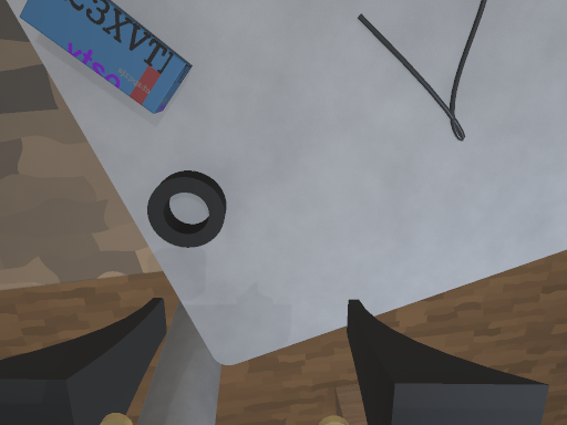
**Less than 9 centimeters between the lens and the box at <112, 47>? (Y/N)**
N.

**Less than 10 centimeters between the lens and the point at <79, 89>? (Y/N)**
N.

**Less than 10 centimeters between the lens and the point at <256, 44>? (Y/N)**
N.

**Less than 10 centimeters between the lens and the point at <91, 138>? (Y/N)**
N.

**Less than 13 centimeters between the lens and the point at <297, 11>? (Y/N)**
N.

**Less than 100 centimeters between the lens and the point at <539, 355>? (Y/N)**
N.

